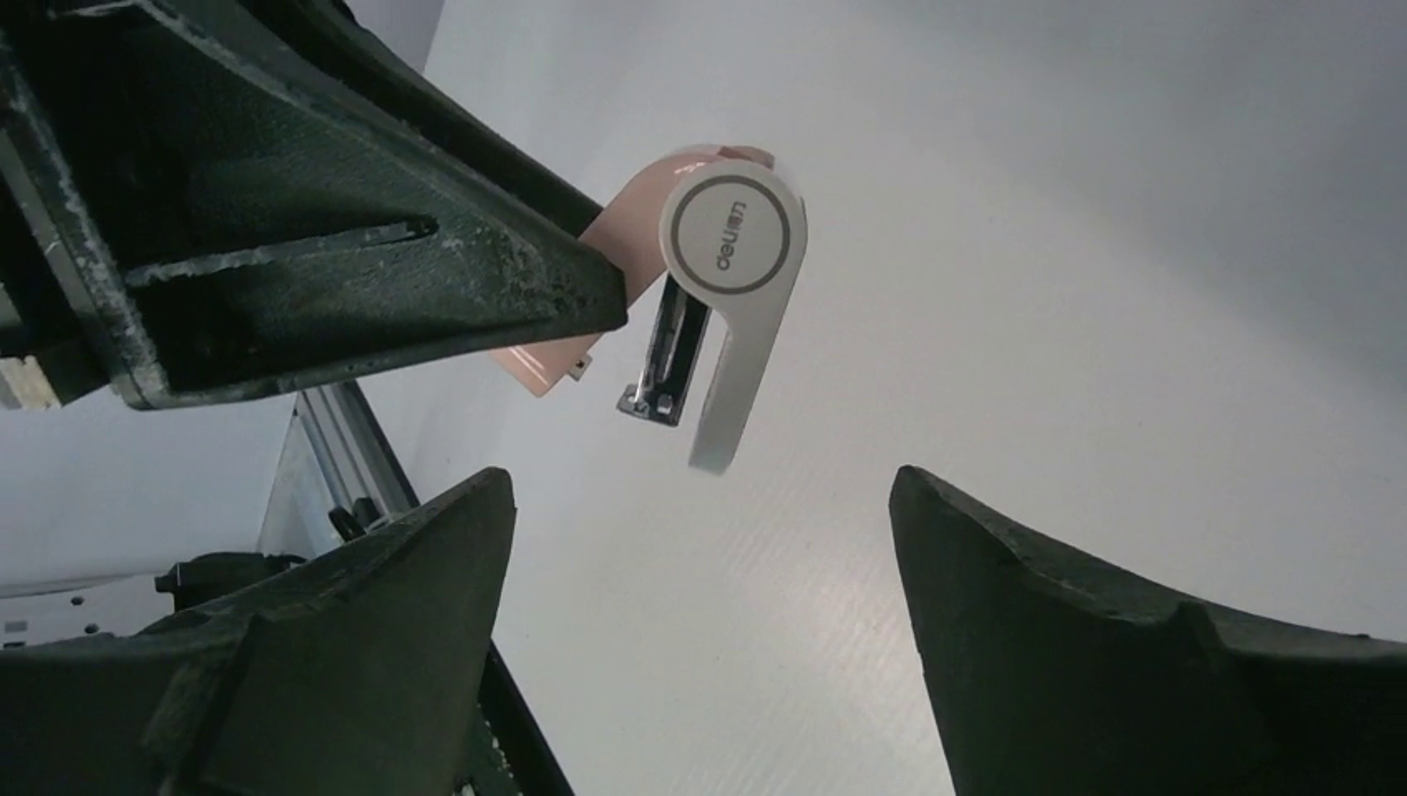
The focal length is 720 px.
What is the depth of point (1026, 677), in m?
0.087
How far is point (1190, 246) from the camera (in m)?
0.195
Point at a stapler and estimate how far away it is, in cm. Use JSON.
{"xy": [701, 224], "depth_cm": 12.0}
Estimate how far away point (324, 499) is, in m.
0.641
